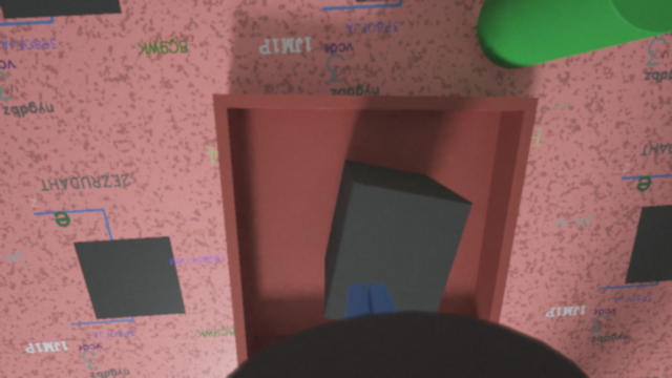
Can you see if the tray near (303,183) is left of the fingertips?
Yes.

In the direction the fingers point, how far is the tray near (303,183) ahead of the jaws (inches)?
4.1 inches.

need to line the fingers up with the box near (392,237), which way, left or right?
Right.

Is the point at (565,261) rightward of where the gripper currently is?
Yes.

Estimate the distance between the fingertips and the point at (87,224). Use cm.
20.9 centimeters.

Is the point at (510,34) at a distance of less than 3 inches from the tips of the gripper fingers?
No.

